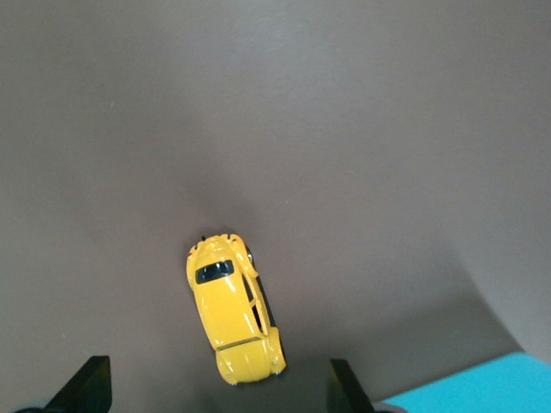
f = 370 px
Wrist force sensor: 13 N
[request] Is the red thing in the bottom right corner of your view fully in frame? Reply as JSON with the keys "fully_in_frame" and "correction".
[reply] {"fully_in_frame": false, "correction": "The thing in the bottom right corner is bright blue, not red."}
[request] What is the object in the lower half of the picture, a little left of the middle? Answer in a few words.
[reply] A yellow toy car.
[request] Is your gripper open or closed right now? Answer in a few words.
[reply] It is open.
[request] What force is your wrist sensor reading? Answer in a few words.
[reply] 13 N
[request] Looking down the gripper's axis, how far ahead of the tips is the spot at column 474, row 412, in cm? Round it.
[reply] 4
